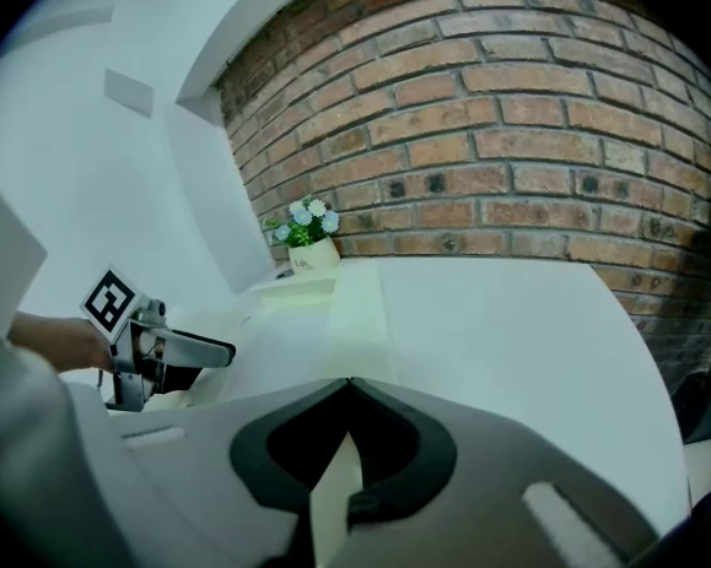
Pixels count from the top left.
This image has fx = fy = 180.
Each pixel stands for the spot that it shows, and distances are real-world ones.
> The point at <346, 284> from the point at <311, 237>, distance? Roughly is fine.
Just about 21 cm.
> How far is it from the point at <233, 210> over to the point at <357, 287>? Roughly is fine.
Close to 57 cm.
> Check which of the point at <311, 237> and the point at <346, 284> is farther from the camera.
The point at <311, 237> lies farther out.
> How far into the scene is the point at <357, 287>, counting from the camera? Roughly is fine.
It's 23 cm away.
